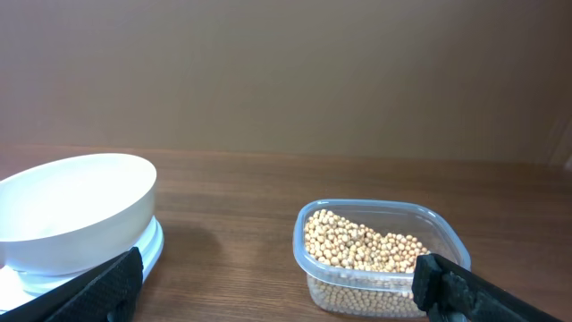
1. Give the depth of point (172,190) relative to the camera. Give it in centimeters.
About 49.3 cm.
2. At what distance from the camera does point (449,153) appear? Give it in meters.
About 0.614 m.
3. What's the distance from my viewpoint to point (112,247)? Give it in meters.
About 0.276 m.
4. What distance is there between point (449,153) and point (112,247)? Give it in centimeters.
About 62.6 cm.
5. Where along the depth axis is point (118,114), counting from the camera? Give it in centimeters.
About 62.7 cm.
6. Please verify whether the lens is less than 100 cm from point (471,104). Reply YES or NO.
YES.
